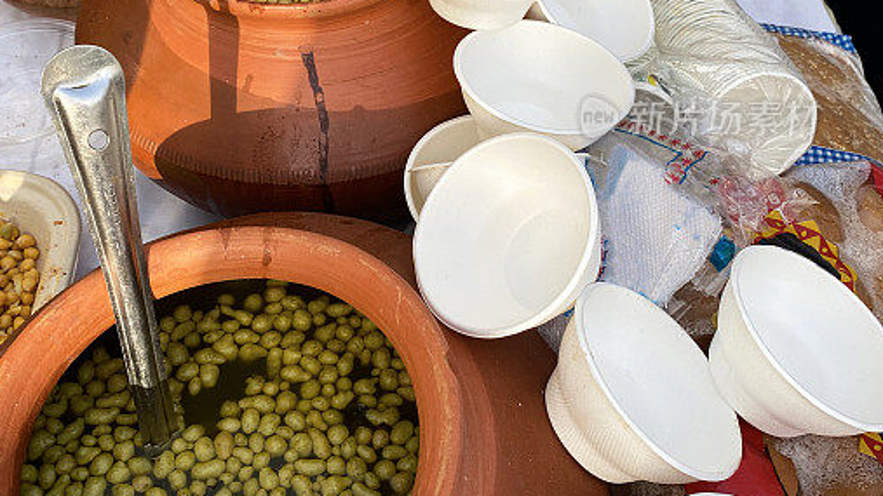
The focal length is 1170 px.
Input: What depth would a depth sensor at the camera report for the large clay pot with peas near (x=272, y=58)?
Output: 66.0 cm
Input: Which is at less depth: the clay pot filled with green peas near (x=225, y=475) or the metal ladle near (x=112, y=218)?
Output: The metal ladle
